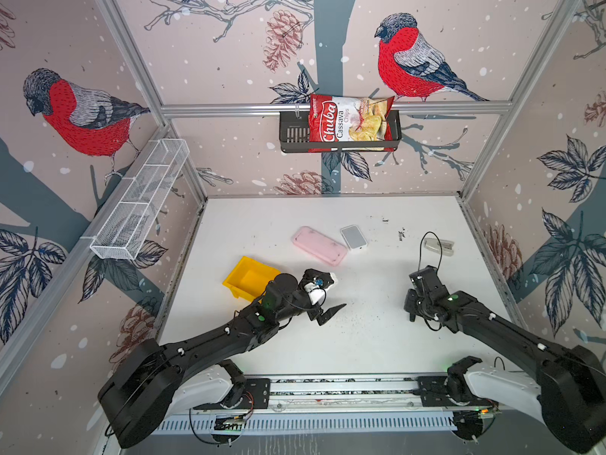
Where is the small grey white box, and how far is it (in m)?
(354, 239), 1.062 m
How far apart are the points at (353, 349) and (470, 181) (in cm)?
86.6
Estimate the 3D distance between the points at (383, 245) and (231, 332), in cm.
66.9
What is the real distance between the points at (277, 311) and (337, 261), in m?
0.405
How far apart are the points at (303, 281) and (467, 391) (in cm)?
45.8
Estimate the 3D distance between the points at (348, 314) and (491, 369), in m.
0.405
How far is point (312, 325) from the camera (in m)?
0.886
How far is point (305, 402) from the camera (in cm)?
73.7
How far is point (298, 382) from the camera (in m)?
0.778
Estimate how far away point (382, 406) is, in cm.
73.2
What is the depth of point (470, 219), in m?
1.198
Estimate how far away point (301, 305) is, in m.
0.687
